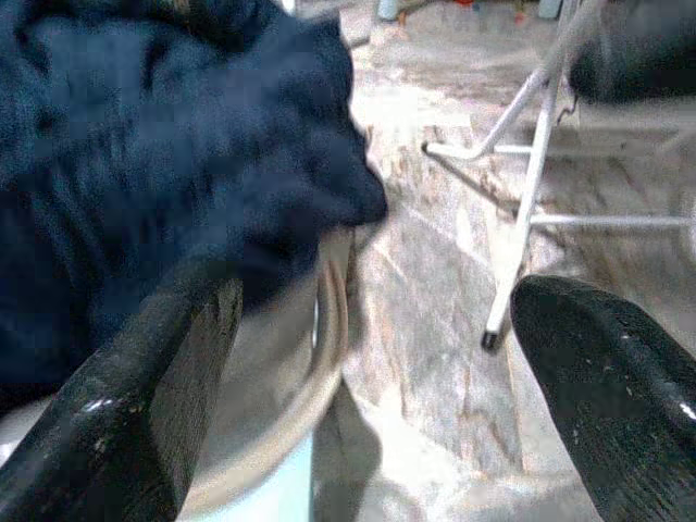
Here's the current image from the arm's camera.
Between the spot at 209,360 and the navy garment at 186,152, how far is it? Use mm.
87 millimeters.
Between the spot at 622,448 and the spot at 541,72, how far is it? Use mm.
817 millimeters.
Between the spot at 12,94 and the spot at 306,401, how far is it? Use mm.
203 millimeters.
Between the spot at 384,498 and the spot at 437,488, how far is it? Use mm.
86 millimeters.
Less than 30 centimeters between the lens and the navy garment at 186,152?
Yes.
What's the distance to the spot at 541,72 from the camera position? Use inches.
29.4 inches.
